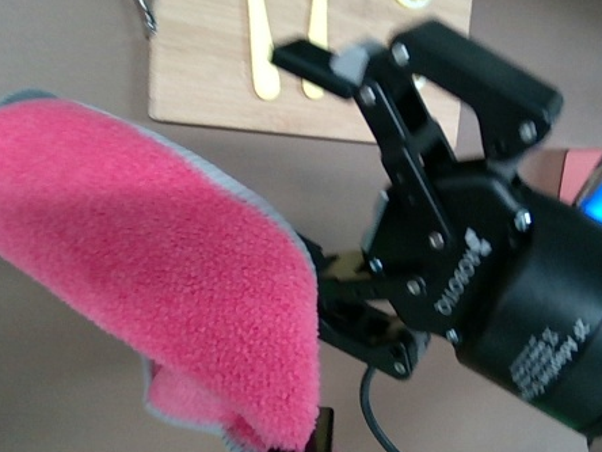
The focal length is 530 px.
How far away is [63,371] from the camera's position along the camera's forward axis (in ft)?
1.34

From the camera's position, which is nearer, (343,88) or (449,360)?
(343,88)

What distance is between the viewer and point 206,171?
145 mm

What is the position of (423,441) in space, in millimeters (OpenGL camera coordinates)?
(158, -279, -660)

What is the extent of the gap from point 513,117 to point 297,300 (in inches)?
4.49

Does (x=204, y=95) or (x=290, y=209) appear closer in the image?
(x=204, y=95)

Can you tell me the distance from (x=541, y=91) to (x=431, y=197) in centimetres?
5.9

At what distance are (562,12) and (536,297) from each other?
60.0 cm

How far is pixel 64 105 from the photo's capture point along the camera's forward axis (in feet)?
0.50

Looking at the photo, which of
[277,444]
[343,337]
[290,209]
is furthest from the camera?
[290,209]

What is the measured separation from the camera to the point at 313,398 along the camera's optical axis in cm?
13.5

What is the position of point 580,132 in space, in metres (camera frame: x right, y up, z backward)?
(0.405, 0.135, -0.733)

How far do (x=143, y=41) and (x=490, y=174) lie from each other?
291mm

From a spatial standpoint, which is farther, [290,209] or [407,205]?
[290,209]

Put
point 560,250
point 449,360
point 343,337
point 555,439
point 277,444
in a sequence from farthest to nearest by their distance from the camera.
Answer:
point 555,439
point 449,360
point 343,337
point 560,250
point 277,444

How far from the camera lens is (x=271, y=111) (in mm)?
453

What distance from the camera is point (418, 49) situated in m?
0.20

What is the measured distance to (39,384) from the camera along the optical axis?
1.311 ft

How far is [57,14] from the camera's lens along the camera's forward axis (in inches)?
14.37

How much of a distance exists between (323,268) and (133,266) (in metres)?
0.15

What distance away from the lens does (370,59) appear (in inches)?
8.15

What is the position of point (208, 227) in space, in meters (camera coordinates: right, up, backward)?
(-0.024, 0.000, -0.139)

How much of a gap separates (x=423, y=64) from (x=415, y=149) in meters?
0.04
